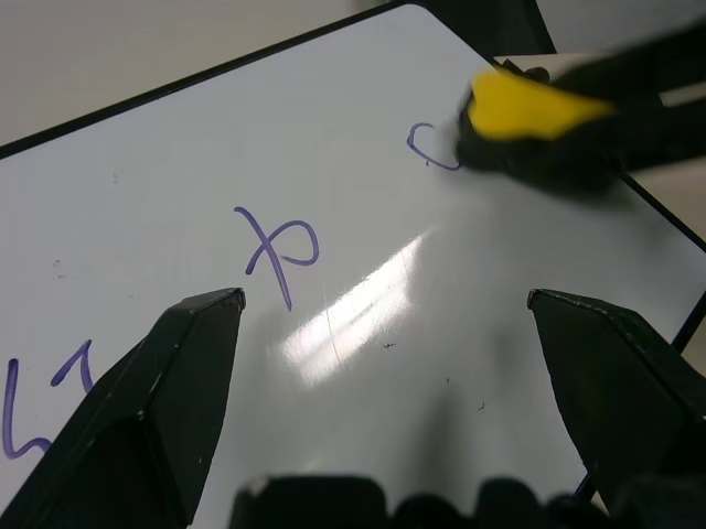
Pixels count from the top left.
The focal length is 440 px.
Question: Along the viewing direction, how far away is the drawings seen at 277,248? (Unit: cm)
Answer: 14.6 cm

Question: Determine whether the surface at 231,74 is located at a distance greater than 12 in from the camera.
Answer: nope

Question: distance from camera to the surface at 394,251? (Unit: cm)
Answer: 15.5 cm

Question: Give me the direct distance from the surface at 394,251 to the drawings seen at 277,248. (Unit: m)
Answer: 0.041 m

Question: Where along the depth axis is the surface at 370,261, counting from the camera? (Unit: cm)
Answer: 15.1 cm

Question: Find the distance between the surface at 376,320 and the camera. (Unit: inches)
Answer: 5.6 in

